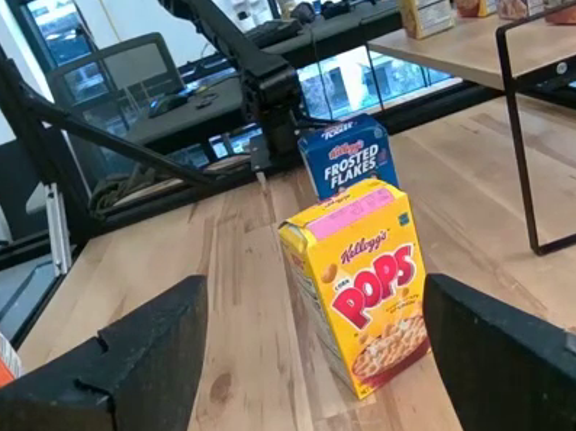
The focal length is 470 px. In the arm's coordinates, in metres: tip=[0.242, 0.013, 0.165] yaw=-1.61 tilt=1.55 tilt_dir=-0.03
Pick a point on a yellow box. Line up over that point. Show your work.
Yellow box: at (369, 292)
Spot straight below the gripper: below the picture
Offset right in the picture ≈ 0.012 m
Offset up in the picture ≈ 0.154 m
Picture right, in the arm's axes = (cos(yaw), sin(yaw)) = (cos(-1.61), sin(-1.61)) = (-0.039, -0.999)
Picture up, in the arm's axes = (-sin(yaw), cos(yaw)) = (0.999, -0.039)
Move = offset right × picture right + offset up × picture up = 0.012 × (-0.039, -0.999) + 0.154 × (0.999, -0.039) = (0.153, -0.018) m
Target = tip + move = (0.242, 0.013) + (0.153, -0.018) = (0.395, -0.005) m
Distance to move = √(0.153² + (-0.018)²) = 0.154 m
Lined up before the move (within 0.02 m)? 0.154 ≥ 0.02, so no
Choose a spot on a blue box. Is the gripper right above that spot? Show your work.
Blue box: at (348, 161)
Spot straight below the gripper: below the picture
Offset right in the picture ≈ 0.031 m
Offset up in the picture ≈ 0.313 m
Picture right, in the arm's axes = (cos(yaw), sin(yaw)) = (cos(-1.61), sin(-1.61)) = (-0.039, -0.999)
Picture up, in the arm's axes = (-sin(yaw), cos(yaw)) = (0.999, -0.039)
Move = offset right × picture right + offset up × picture up = 0.031 × (-0.039, -0.999) + 0.313 × (0.999, -0.039) = (0.311, -0.043) m
Target = tip + move = (0.242, 0.013) + (0.311, -0.043) = (0.553, -0.030) m
Distance to move = √(0.311² + (-0.043)²) = 0.314 m
Lined up (within 0.02 m)? 0.314 ≥ 0.02, so no
